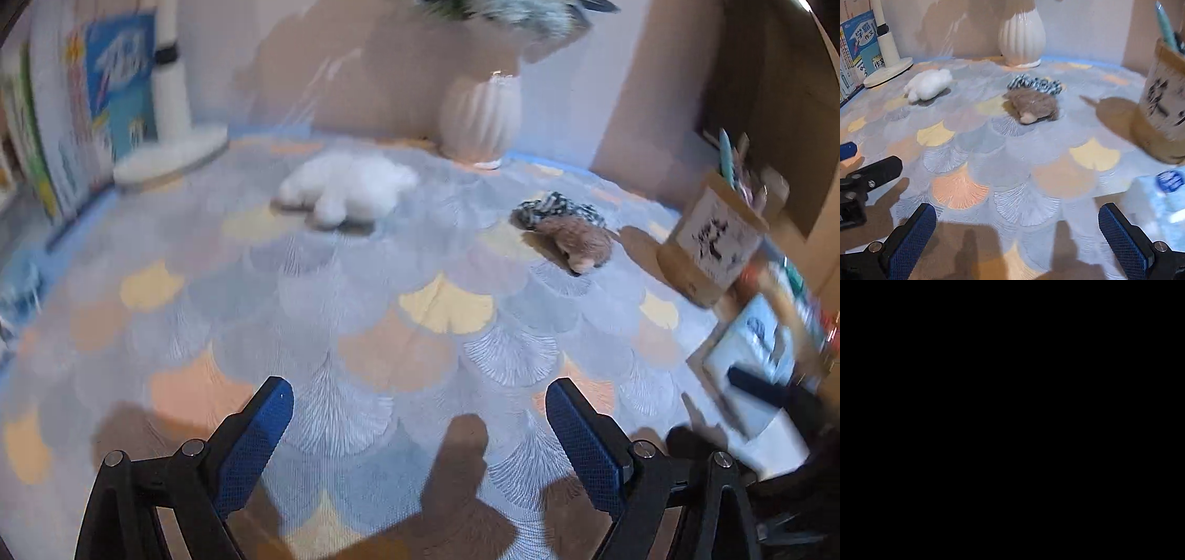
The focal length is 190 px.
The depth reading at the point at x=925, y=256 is 13 centimetres.
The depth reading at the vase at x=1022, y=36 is 31 centimetres.
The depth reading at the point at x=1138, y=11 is 28 centimetres.
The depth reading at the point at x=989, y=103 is 27 centimetres.
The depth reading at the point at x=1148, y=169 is 17 centimetres.
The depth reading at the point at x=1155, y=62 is 15 centimetres.
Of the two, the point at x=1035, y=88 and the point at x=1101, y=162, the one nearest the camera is the point at x=1101, y=162.
